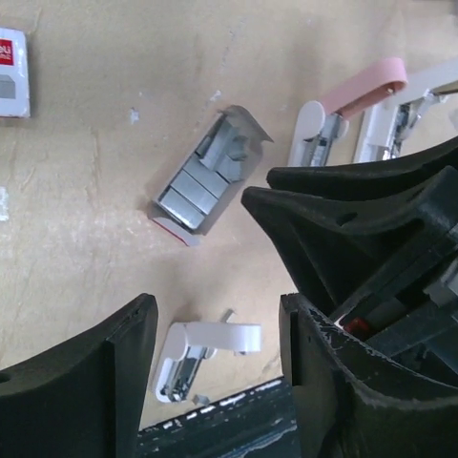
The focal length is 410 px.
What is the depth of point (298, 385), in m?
0.113
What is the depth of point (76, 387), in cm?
7.2
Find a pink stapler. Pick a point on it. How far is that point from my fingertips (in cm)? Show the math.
Where the fingertips would meet: at (223, 302), depth ~ 14.8 cm
Pink stapler: at (321, 126), depth ~ 28.0 cm
Ahead = object depth - fingertip depth = 28.0 - 14.8 = 13.2 cm
Right of the fingertips ~ 6.0 cm
Down from the fingertips ~ -9.8 cm
Total distance = sqrt(ahead**2 + right**2 + down**2) = sqrt(13.2**2 + 6.0**2 + (-9.8)**2) = 17.5 cm
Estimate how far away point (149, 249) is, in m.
0.260
